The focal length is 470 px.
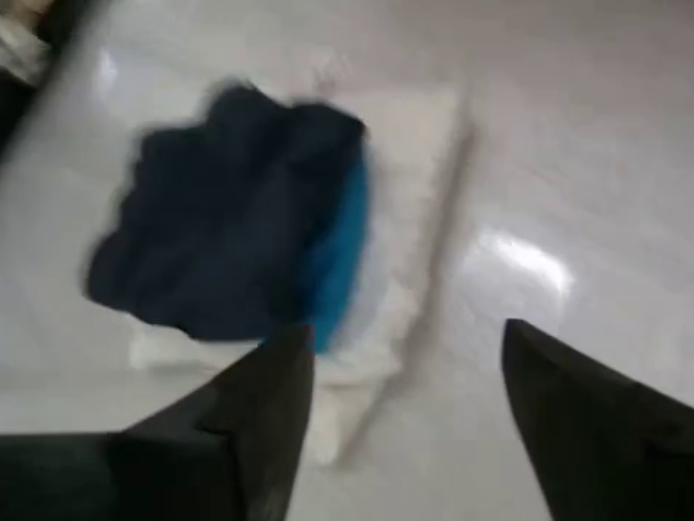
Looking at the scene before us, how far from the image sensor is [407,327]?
0.336m

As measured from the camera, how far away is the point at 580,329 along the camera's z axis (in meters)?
0.293

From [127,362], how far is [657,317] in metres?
0.417

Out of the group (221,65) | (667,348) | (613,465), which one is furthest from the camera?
(221,65)

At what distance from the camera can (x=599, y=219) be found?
1.000 ft

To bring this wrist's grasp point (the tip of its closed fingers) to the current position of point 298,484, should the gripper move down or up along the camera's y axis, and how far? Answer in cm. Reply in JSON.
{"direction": "down", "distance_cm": 14.2}

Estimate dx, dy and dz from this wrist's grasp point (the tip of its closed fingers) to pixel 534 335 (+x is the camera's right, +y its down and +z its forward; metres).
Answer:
(0.024, -0.004, -0.015)

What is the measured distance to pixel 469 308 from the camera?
323 millimetres

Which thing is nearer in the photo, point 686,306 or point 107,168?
point 686,306

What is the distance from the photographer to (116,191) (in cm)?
48.5

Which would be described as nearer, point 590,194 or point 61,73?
point 590,194

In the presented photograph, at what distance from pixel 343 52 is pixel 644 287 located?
1.012 ft

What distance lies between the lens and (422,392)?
0.321m

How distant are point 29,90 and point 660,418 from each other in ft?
2.308

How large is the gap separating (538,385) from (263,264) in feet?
0.776

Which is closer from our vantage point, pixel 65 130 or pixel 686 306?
pixel 686 306

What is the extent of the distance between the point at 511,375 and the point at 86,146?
55.3 cm

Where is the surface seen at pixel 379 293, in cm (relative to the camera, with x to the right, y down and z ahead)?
(2.5, 2.4, 35.1)

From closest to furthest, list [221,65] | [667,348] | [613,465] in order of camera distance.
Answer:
1. [613,465]
2. [667,348]
3. [221,65]

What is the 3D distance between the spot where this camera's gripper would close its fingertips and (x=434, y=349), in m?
0.226

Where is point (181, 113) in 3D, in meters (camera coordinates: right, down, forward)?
(-0.167, -0.148, 0.478)

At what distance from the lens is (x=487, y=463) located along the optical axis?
294 millimetres

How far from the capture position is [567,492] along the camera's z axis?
76 millimetres

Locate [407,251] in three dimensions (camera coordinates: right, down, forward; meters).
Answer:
(0.045, -0.007, 0.350)

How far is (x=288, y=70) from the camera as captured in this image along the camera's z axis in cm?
43.9

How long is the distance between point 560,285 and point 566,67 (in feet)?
0.539

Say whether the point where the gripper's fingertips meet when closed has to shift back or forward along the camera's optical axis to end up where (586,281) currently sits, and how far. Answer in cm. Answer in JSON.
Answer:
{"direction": "forward", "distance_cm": 19.0}
